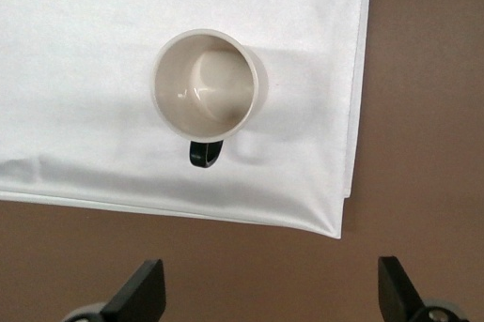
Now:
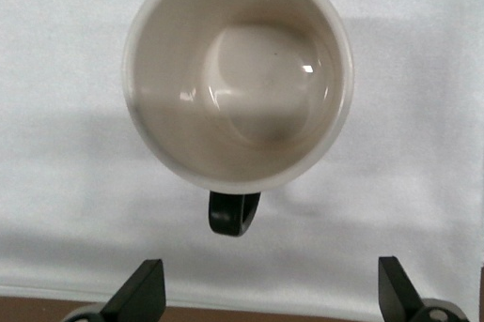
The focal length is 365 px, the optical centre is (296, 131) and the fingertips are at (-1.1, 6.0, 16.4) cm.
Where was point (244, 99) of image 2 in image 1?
[215, 94]
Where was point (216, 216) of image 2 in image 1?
[193, 156]
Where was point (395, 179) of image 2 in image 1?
[300, 145]
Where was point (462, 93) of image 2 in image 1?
[335, 97]
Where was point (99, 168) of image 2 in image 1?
[125, 130]
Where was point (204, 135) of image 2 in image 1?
[191, 114]
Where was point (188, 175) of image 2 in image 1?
[179, 132]
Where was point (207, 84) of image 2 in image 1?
[193, 85]
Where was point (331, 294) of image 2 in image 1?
[260, 209]
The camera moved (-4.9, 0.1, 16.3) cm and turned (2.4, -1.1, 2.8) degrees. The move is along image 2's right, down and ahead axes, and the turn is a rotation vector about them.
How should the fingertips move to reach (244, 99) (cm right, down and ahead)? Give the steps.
Match in image 1: (215, 94)
Lens distortion: small, but the point shifts too little to triangulate reliably
Estimated depth ≈ 22.9 cm
Right of the camera = (x − centre x) × depth / focal length = (244 − 296) × 22.9 / 365 = -3.3 cm
Down from the camera = (y − centre y) × depth / focal length = (99 − 131) × 22.9 / 365 = -2.0 cm
Offset = (right, down, depth) − fingertips = (-3.3, -2.0, 22.9) − (-1.1, 6.0, 16.4) = (-2.2, -8.0, 6.5) cm
Is that point where the fingertips would close? no
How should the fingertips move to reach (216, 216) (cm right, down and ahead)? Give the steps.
Match in image 1: (193, 156)
Lens distortion: small
Corrected for the turn = (193, 156) rotated by (-2.4, 1.1, -2.8) degrees = (202, 176)
Parallax in y = 176 − 216 = -40 px
Pixels from centre = 176 − 131 = 45 px
Depth = (focal length × move down − pixels from centre × move ahead) / parallax = (365 × 0.1 − 45 × 16.3) / (-40) = (36.5 − 733.5) / (-40) = -697 / (-40) = 17.4 cm
Right of the camera = (x − centre x) × depth / focal length = (216 − 296) × 17.4 / 365 = -3.8 cm
Down from the camera = (y − centre y) × depth / focal length = (216 − 131) × 17.4 / 365 = 4.1 cm
Offset = (right, down, depth) − fingertips = (-3.8, 4.1, 17.4) − (-1.1, 6.0, 16.4) = (-2.7, -1.9, 1.0) cm
Is that point where the fingertips would close? maybe
